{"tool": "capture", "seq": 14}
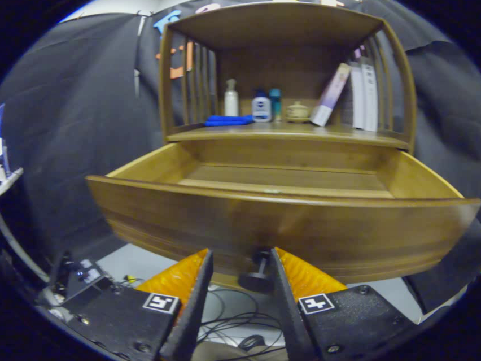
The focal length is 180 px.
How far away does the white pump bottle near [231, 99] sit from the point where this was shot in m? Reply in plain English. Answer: The camera is 0.593 m from the white pump bottle near [231, 99].
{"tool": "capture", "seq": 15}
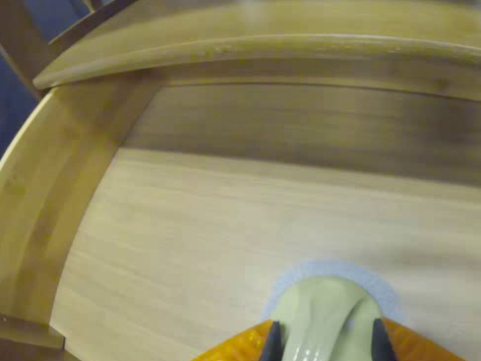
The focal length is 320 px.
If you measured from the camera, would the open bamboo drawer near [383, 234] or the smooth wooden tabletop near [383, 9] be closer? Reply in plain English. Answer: That would be the smooth wooden tabletop.
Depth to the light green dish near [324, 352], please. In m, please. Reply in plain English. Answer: Approximately 0.110 m.
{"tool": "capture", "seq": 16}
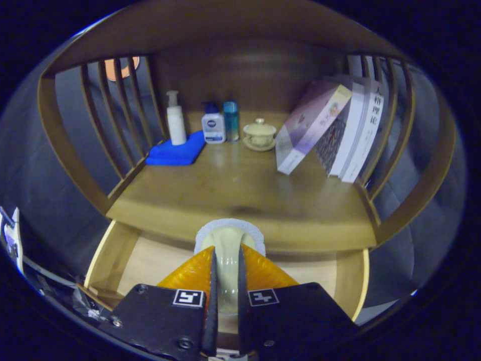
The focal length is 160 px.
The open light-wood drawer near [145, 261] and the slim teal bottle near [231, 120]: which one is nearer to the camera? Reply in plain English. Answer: Going with the open light-wood drawer.
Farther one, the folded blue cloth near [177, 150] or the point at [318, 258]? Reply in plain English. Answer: The folded blue cloth near [177, 150].
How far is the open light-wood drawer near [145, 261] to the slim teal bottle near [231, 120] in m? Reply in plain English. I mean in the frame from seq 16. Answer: That's roughly 0.449 m.
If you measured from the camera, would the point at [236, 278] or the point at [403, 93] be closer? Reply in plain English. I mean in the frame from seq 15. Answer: The point at [236, 278] is closer.
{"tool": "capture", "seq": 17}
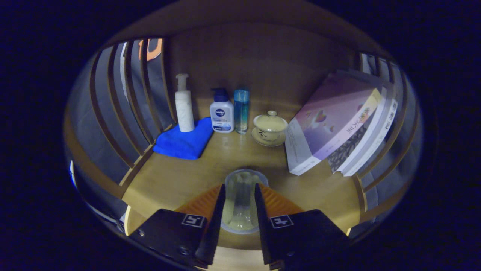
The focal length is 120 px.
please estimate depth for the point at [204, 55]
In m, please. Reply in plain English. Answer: I'd say 0.214 m.
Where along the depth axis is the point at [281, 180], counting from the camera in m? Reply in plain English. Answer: Approximately 0.206 m.
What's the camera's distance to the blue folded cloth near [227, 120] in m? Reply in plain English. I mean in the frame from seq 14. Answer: Around 0.540 m.
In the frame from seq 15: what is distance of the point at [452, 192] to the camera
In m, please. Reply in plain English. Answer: Roughly 0.175 m from the viewpoint.
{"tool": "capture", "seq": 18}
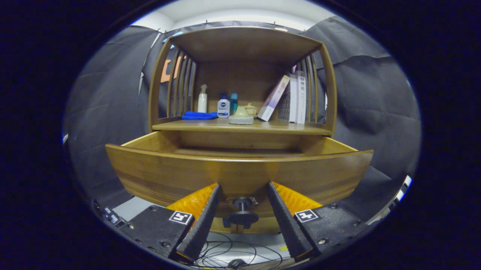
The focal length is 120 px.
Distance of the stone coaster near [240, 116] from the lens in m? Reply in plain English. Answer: Approximately 0.333 m.
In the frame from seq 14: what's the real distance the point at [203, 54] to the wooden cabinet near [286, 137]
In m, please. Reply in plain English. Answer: Close to 0.507 m.
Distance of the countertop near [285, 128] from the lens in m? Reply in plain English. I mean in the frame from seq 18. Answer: About 0.306 m.
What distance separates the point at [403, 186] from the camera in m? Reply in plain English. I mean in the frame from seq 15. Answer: Depth: 0.190 m.
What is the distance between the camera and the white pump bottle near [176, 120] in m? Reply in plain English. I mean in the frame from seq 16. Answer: Its depth is about 0.385 m.
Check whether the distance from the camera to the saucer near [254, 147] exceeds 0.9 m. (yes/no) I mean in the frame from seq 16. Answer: no
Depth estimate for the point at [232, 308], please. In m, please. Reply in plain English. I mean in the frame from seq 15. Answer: I'd say 0.182 m.
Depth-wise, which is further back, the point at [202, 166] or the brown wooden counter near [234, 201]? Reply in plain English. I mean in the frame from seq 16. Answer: The point at [202, 166] lies farther out.
